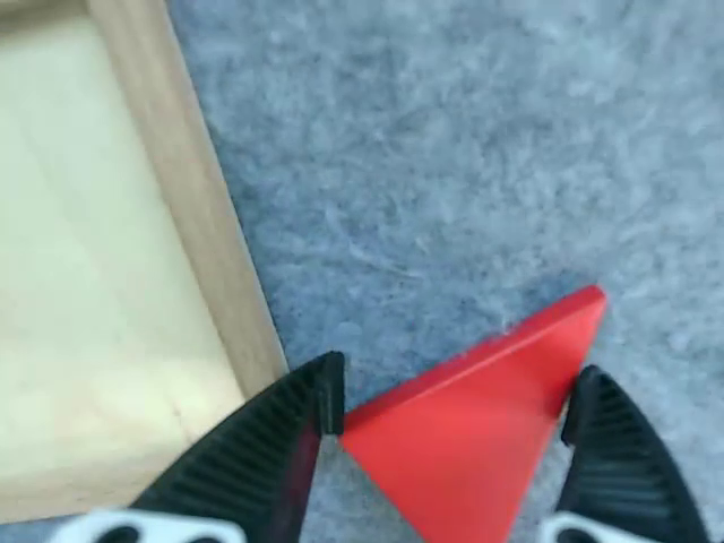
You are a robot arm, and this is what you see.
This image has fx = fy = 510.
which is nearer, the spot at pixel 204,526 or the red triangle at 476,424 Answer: spot at pixel 204,526
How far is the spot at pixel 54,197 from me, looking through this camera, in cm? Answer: 10.7
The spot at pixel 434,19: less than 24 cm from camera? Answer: yes
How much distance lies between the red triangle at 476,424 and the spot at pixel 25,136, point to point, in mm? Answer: 115
